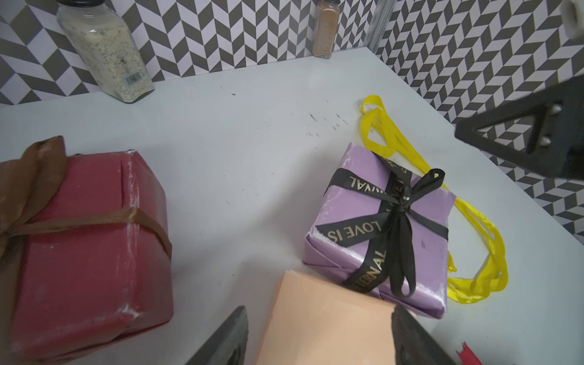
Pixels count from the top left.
Question: The knot atop lilac box seen at (376, 246) left of the gripper? Return JSON.
Answer: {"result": false}

Question: Could you estimate how far the dark red paper-wrapped box seen at (96, 292) is from the fingertips of the gripper (mm)? Return JSON.
Answer: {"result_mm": 137}

Question: Forward distance along the gripper's axis, fingertips to the knot atop lilac box seen at (376, 246) (mm)? Return JSON.
Answer: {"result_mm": 87}

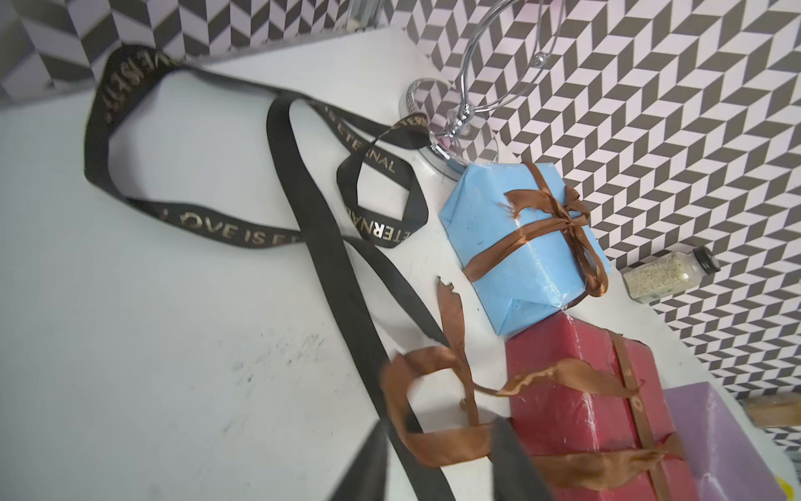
Question: The dark red paper-wrapped gift box seen at (563, 420) left of the gripper? Return JSON.
Answer: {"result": false}

Question: Could you estimate how far the brown ribbon seen at (524, 199) is from the fingertips of the gripper (mm)? Return JSON.
Answer: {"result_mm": 232}

Question: Forward distance along the gripper's axis, fingertips to the lilac box seen at (732, 475) (mm)? Return JSON.
Answer: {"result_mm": 91}

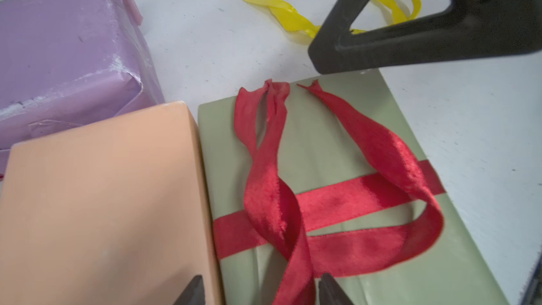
Question: The shiny red ribbon left of the gripper? Return JSON.
Answer: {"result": false}

Question: Could you estimate how far the olive green paper-wrapped box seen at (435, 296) is from the fingertips of the gripper (mm)? Return JSON.
Answer: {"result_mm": 88}

Question: Forward distance along the gripper's axis, fingertips to the shiny red ribbon (mm)? Return JSON.
Answer: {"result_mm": 23}

